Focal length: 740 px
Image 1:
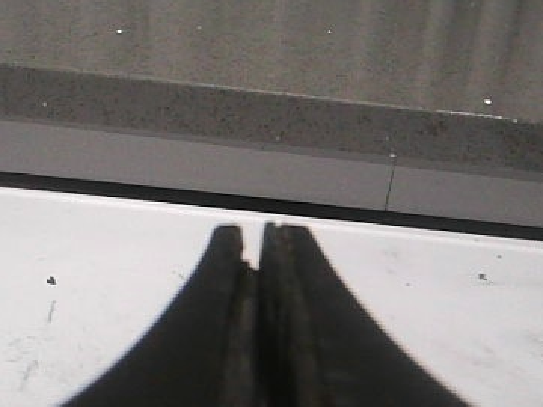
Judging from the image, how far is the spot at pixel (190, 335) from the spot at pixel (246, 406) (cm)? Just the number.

1.2

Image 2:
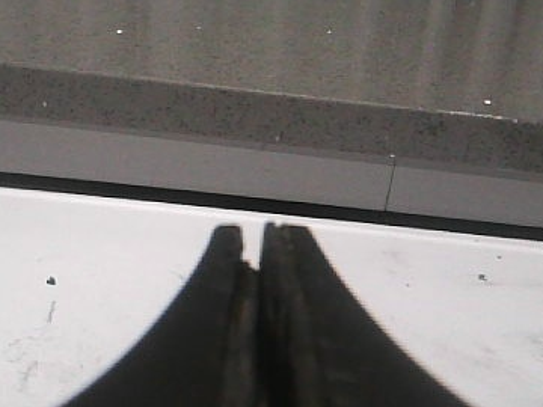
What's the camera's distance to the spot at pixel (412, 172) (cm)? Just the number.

54.6

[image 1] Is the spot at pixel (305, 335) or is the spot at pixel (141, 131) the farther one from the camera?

spot at pixel (141, 131)

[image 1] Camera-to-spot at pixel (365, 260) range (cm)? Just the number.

51.5

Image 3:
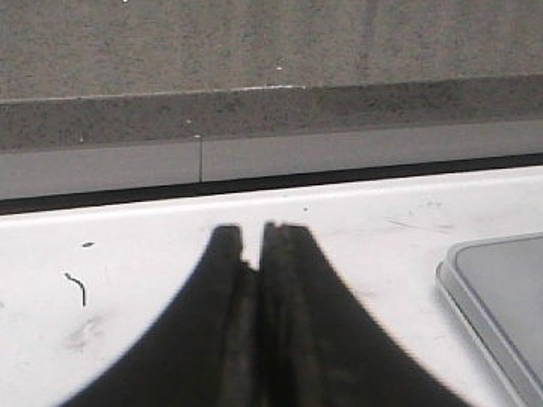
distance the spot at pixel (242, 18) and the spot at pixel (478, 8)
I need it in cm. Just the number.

23.5

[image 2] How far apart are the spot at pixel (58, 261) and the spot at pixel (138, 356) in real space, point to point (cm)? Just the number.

40.7

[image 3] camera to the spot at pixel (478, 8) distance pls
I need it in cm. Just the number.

70.3

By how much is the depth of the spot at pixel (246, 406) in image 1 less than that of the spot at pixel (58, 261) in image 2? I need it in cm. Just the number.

39.2

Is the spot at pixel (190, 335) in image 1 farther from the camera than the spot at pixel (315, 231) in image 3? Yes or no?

No.

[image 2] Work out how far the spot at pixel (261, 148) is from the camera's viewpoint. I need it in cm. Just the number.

53.7

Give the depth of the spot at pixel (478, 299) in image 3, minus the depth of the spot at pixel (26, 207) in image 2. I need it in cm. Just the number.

-7.0

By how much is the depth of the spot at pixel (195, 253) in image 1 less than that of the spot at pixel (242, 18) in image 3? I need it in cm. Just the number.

15.2

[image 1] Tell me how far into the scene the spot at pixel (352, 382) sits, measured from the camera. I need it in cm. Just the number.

7.7

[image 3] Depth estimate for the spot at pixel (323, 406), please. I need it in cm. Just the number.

7.4

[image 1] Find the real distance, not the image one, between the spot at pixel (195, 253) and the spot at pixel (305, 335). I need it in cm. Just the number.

41.1

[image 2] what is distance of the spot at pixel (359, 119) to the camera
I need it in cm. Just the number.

52.1

